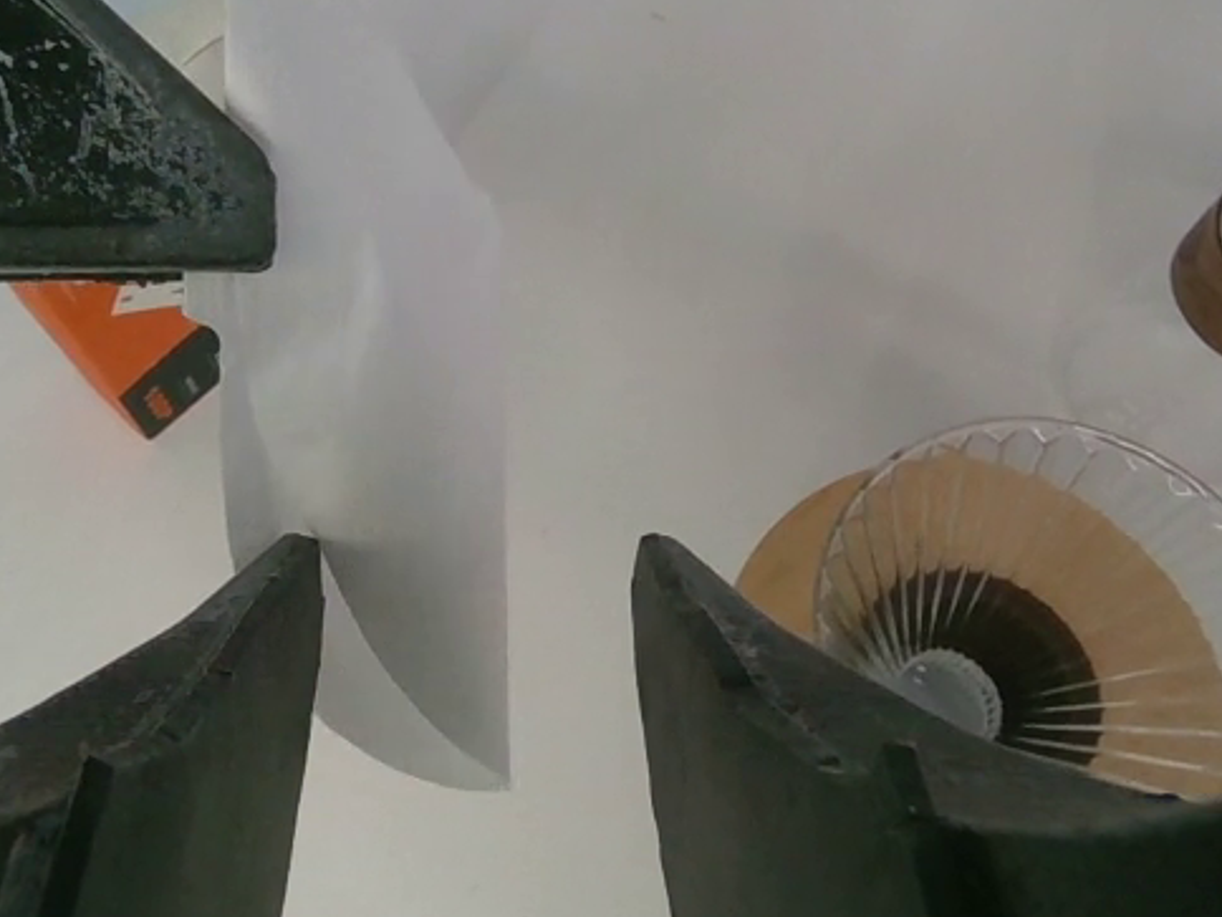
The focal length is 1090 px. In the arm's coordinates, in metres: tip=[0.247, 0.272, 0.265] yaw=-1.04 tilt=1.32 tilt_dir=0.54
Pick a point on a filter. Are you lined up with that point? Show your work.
Filter: pixel (1049, 587)
Where the gripper would land, going straight down: (517, 783)
Offset right in the picture ≈ 0.134 m
Offset up in the picture ≈ 0.028 m
Picture right, in the arm's axes = (cos(yaw), sin(yaw)) = (cos(-1.04), sin(-1.04)) = (0.506, -0.862)
Picture up, in the arm's axes = (-sin(yaw), cos(yaw)) = (0.862, 0.506)
Move = offset right * picture right + offset up * picture up = 0.134 * (0.506, -0.862) + 0.028 * (0.862, 0.506) = (0.092, -0.101) m
Goal = tip + move = (0.247, 0.272) + (0.092, -0.101) = (0.339, 0.171) m
Distance to move = sqrt(0.092^2 + (-0.101)^2) = 0.137 m
Lined up (within 0.02 m)? 0.137 >= 0.02, so no
